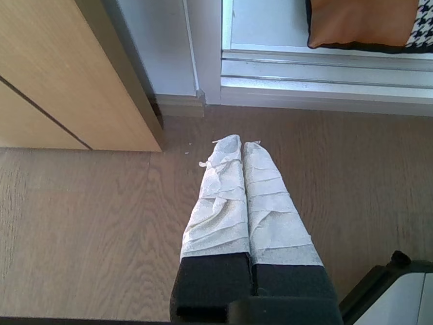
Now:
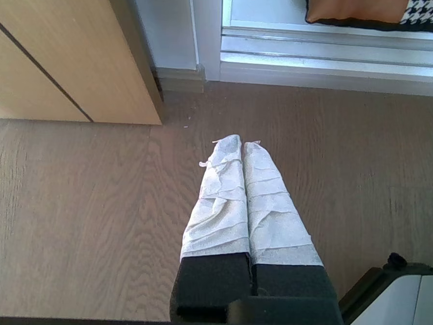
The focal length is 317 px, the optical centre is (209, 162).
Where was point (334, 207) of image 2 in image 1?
[340, 235]
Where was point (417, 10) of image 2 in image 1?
[423, 34]
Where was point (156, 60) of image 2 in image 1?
[154, 87]
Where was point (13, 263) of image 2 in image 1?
[13, 297]
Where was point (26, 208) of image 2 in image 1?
[25, 240]
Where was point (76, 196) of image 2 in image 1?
[76, 227]
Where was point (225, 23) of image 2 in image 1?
[224, 46]
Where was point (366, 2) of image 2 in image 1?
[370, 26]
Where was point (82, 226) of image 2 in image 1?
[82, 258]
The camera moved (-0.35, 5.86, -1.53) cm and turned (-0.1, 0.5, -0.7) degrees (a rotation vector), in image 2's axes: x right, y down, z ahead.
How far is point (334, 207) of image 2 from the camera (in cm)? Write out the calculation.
Match in image 1: (340, 235)
Lens distortion: small
With the camera's turn undone = (340, 235) rotated by (0.1, -0.5, 0.7) degrees = (336, 236)
Parallax in y = 236 - 207 = 29 px
Pixels from centre = 236 - 162 = 74 px
Depth = (focal length * move down - pixels from centre * move ahead) / parallax = (317 * 5.86 - 74 * (-1.53)) / 29 = (1857.62 - (-113.22)) / 29 = 1970.84 / 29 = 68.0 cm
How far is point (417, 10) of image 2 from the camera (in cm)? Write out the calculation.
Match in image 1: (423, 34)
Lens distortion: small
With the camera's turn undone = (423, 34) rotated by (0.1, -0.5, 0.7) degrees = (421, 37)
Parallax in y = 37 - 10 = 27 px
Pixels from centre = 37 - 162 = -125 px
Depth = (focal length * move down - pixels from centre * move ahead) / parallax = (317 * 5.86 - (-125) * (-1.53)) / 27 = (1857.62 - 191.25) / 27 = 1666.37 / 27 = 61.7 cm
